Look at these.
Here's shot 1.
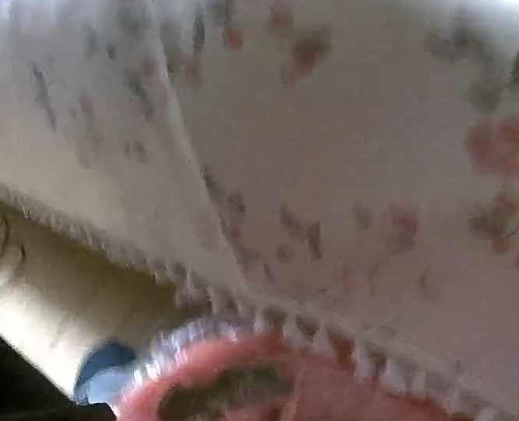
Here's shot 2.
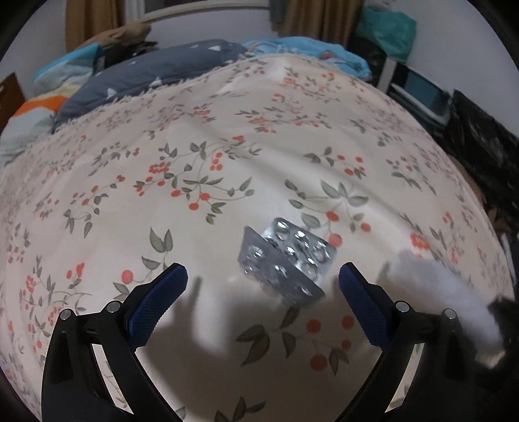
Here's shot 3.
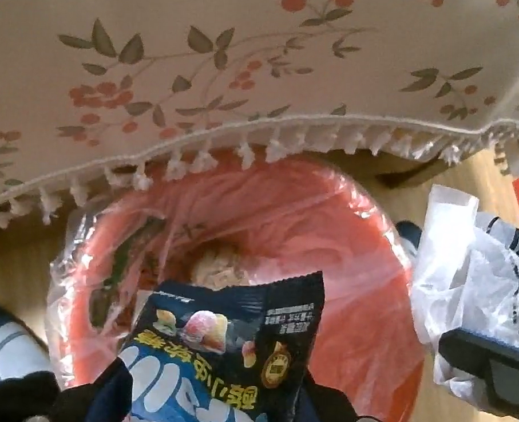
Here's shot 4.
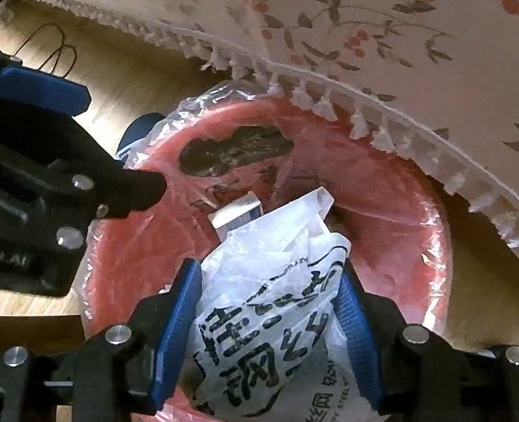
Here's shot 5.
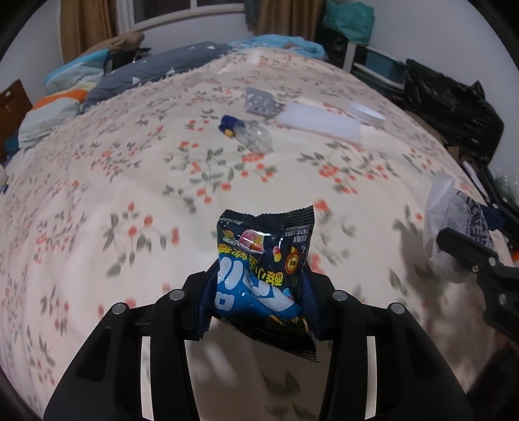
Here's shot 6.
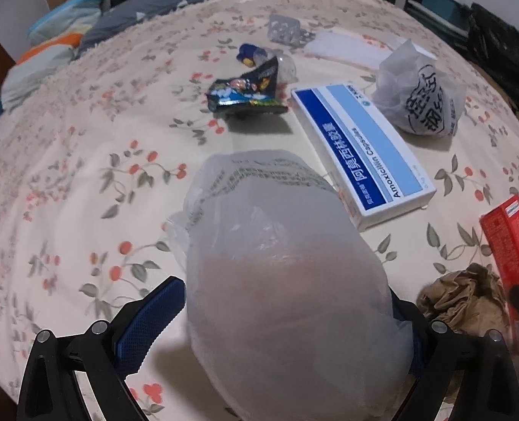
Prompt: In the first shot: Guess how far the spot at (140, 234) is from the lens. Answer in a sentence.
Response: The spot at (140, 234) appears at a camera distance of 33.7cm.

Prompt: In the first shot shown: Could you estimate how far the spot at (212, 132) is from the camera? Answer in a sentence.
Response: The depth of the spot at (212, 132) is 20.4cm.

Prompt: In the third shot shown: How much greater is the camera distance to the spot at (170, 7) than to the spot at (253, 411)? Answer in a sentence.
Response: The depth gap between the spot at (253, 411) and the farther spot at (170, 7) is 2.5cm.

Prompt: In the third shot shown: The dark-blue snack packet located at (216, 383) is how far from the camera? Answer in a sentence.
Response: Relative to the camera, the dark-blue snack packet located at (216, 383) sits at a depth of 9.3cm.

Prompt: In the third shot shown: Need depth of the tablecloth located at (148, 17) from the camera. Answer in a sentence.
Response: The tablecloth located at (148, 17) lies at roughly 11.2cm from the camera.

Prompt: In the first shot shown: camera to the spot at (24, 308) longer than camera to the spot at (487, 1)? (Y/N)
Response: Y

